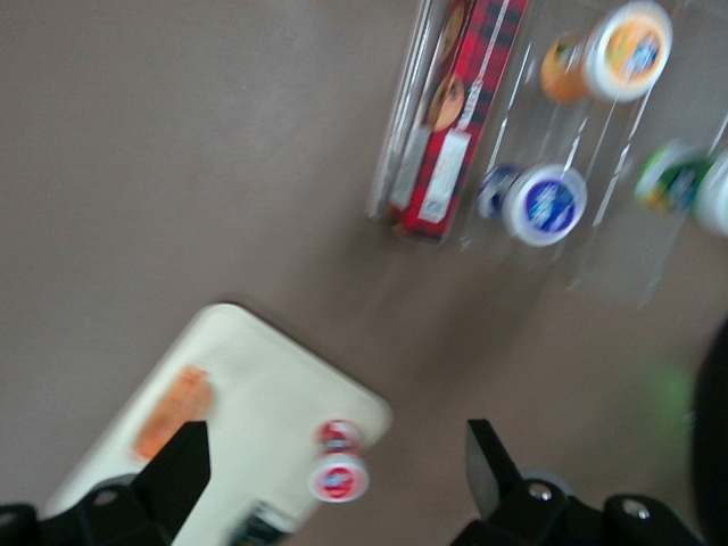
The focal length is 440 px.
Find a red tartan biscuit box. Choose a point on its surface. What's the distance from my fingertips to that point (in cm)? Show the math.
Where the fingertips would meet: pixel (341, 424), depth ~ 15.5 cm
Red tartan biscuit box: pixel (479, 34), depth ~ 33.8 cm
Ahead = object depth - fingertip depth = 33.8 - 15.5 = 18.3 cm
Right of the fingertips ~ 9.5 cm
Down from the fingertips ~ -23.9 cm
Distance = sqrt(ahead**2 + right**2 + down**2) = sqrt(18.3**2 + 9.5**2 + (-23.9)**2) = 31.6 cm
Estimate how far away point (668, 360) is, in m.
0.587
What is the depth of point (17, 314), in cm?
47.6
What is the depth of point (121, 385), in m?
0.513
